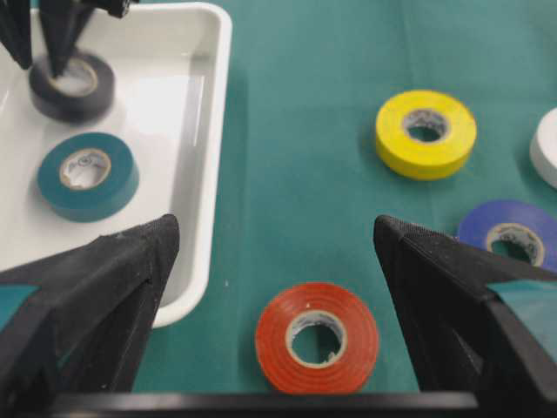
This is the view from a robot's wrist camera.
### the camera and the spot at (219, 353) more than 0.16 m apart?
yep

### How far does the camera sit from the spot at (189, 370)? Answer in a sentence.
The spot at (189, 370) has a depth from the camera of 0.348 m.

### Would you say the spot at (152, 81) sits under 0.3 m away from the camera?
nope

